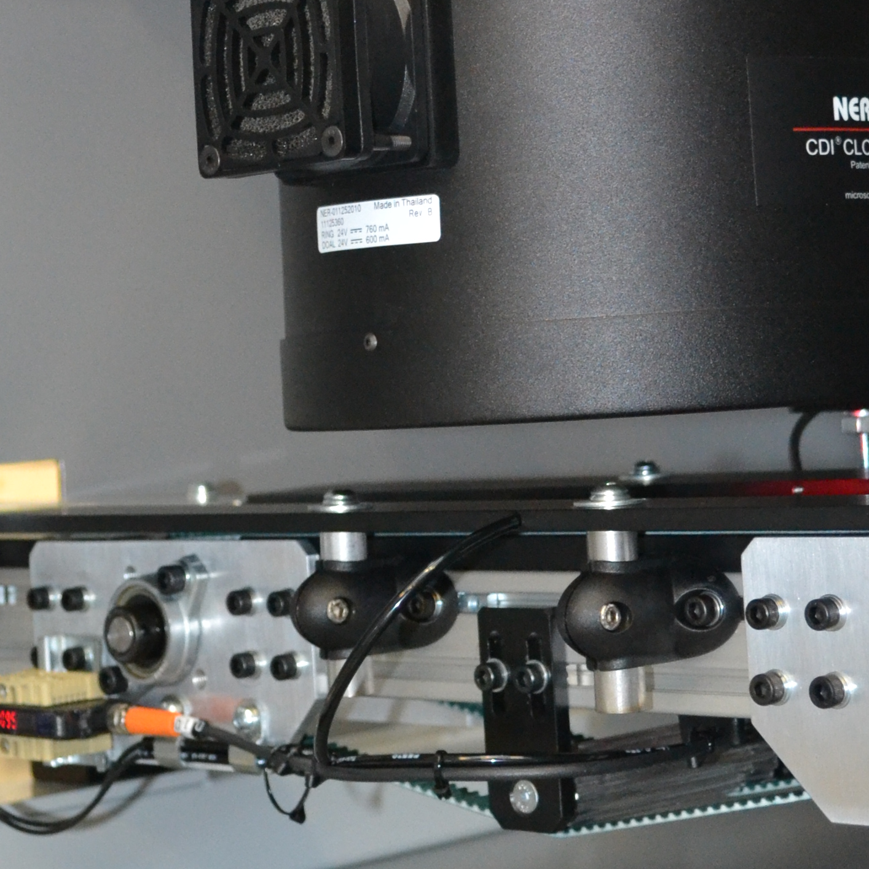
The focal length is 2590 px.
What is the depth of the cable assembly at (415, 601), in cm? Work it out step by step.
Endpoints: (322, 698), (649, 698)
True size ≈ 8.9 cm
Apparent size = 649 - 322 = 327 px
Depth = focal length × true size / apparent size = 2590 × 8.9 / 327 = 70.5 cm
